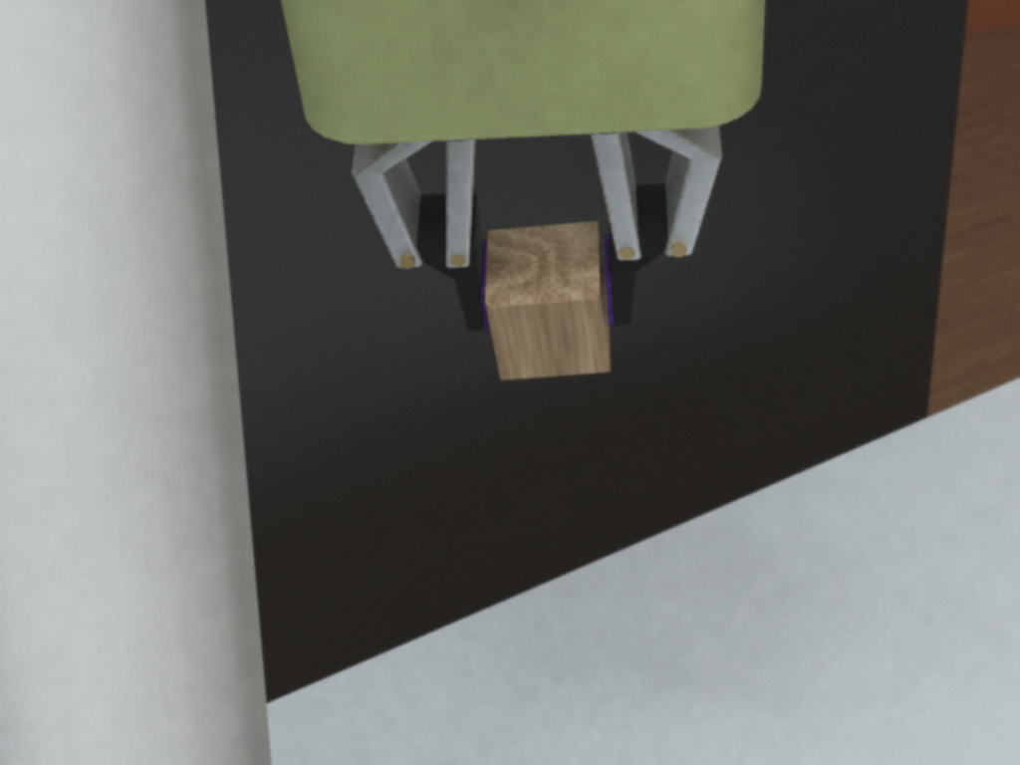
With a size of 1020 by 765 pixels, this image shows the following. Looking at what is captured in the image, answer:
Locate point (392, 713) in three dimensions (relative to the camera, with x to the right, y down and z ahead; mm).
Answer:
(-51, 145, 736)

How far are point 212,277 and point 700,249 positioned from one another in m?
0.737

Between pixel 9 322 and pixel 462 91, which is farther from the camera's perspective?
pixel 462 91

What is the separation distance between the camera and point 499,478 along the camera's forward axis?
0.926m

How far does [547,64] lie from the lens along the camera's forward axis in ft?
1.411

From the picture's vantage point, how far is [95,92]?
203 millimetres

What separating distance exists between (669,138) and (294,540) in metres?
0.454

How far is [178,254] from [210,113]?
19mm

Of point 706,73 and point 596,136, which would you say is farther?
point 596,136

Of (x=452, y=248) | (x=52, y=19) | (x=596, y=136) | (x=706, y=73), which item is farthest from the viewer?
(x=452, y=248)

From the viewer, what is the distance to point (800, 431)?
1059 mm

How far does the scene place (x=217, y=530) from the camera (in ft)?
0.776

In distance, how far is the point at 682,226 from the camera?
19.05 inches

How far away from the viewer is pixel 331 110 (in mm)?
444

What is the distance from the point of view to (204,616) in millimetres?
239

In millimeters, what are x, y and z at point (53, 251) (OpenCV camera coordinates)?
(-56, -16, 208)

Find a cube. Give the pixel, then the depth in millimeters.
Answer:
(548, 301), 502 millimeters

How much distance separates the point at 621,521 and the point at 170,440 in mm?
783
